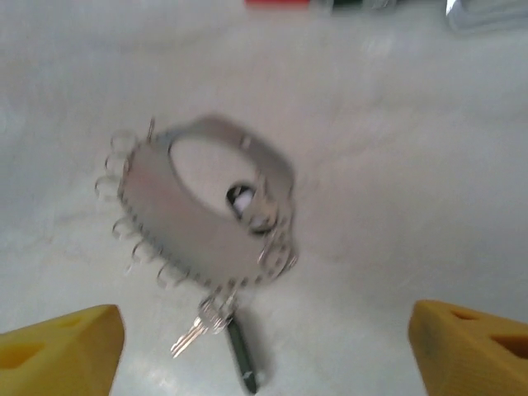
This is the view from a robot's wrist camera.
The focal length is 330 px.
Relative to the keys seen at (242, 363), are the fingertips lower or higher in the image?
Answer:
higher
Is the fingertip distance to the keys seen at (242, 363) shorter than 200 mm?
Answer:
yes
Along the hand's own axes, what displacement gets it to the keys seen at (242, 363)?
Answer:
left 13 mm, down 109 mm and forward 68 mm
